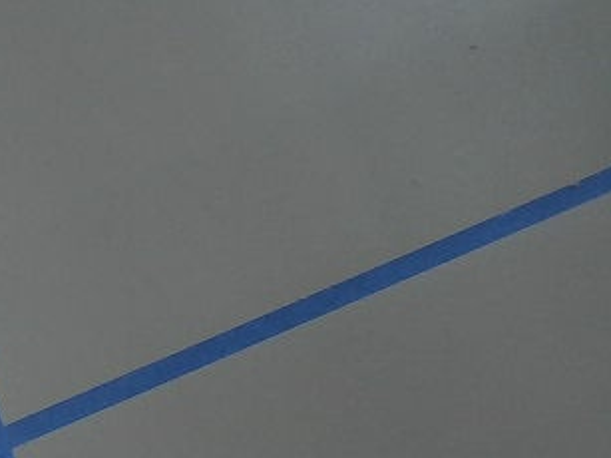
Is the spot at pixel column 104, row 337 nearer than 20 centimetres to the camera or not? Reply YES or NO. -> NO
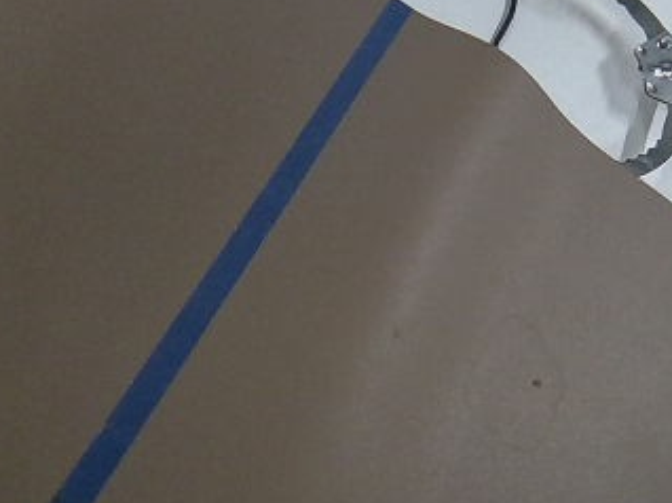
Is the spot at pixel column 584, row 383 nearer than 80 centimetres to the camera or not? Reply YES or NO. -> YES
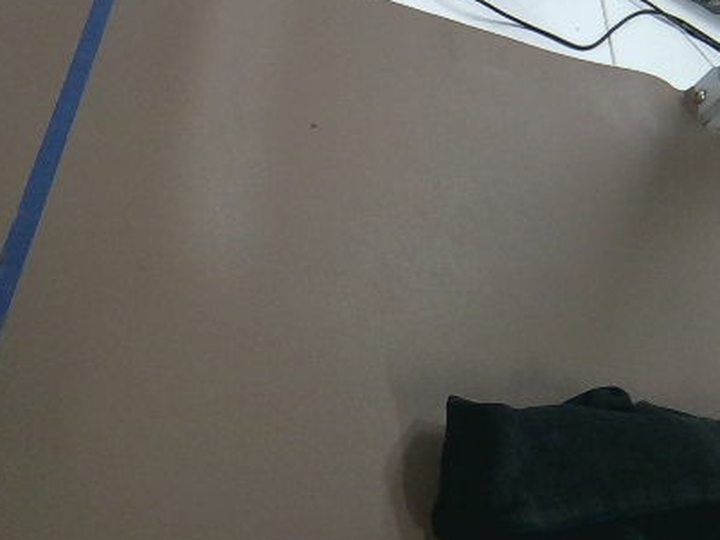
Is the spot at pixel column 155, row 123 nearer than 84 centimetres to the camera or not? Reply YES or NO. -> YES
